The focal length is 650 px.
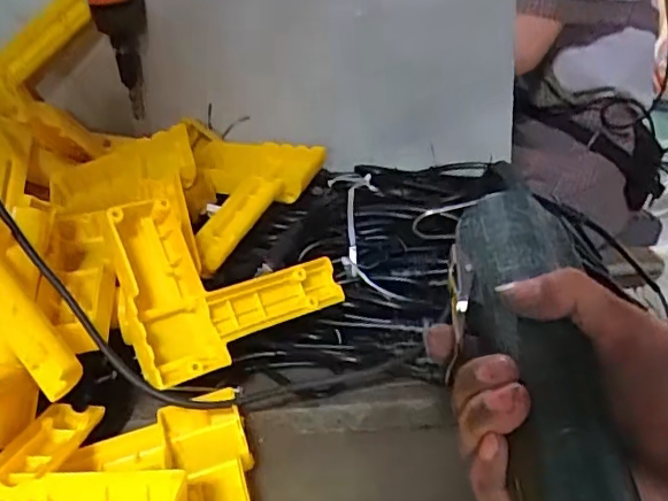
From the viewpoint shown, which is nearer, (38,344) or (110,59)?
(38,344)

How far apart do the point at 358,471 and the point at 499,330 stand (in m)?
0.139

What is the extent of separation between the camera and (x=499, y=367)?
23.9cm

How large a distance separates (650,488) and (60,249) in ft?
1.279

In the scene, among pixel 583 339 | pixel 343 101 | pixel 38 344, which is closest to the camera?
pixel 583 339

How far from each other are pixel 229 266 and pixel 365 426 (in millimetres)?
152

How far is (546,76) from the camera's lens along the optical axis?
933 millimetres

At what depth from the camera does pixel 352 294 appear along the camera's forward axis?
18.63 inches

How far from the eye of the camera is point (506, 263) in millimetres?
284

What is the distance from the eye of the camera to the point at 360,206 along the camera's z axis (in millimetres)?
520

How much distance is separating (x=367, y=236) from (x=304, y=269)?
0.246 feet

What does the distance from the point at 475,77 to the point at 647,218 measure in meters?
0.539

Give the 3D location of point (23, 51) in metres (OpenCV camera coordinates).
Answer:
(-0.282, -0.181, 0.575)

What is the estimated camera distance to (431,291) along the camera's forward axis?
1.568 feet

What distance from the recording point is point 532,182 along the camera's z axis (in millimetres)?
1049

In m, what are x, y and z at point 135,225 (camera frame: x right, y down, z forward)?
(-0.130, -0.016, 0.417)

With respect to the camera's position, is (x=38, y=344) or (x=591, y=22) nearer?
(x=38, y=344)

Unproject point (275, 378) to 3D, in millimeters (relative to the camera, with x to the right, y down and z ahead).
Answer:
(-41, 89, 448)

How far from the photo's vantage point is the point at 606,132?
1049 mm

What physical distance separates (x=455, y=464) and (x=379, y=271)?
0.548 ft

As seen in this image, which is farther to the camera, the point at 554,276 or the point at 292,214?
the point at 292,214

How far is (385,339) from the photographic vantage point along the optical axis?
0.456 metres

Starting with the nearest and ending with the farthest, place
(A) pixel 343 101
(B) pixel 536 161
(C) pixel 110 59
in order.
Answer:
(C) pixel 110 59 < (A) pixel 343 101 < (B) pixel 536 161
